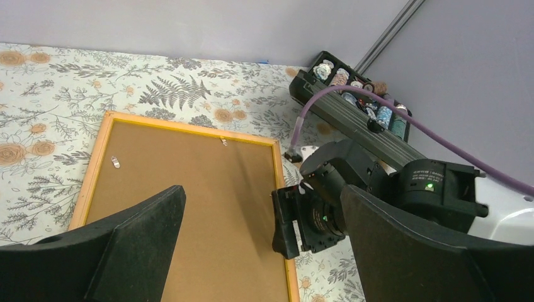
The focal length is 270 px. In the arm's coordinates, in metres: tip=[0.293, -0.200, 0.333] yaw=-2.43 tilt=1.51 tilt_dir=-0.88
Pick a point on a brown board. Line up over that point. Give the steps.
Brown board: pixel (227, 265)
Spot straight below the gripper: (181, 287)
Error right in the image ~ 0.063 m
Error up in the image ~ 0.036 m
Image right, in the arm's axes = (cos(yaw), sin(yaw)) = (cos(-2.43), sin(-2.43)) = (-0.757, -0.653)
Image up, in the arm's axes = (-sin(yaw), cos(yaw)) = (0.653, -0.757)
Move = error right * image right + error up * image up = 0.063 * (-0.757, -0.653) + 0.036 * (0.653, -0.757) = (-0.024, -0.068) m
Target = tip + move = (0.293, -0.200) + (-0.024, -0.068) = (0.269, -0.268) m
Distance to move = sqrt((-0.024)**2 + (-0.068)**2) = 0.072 m
Lined up before moving (within 0.02 m)? 0.072 >= 0.02, so no
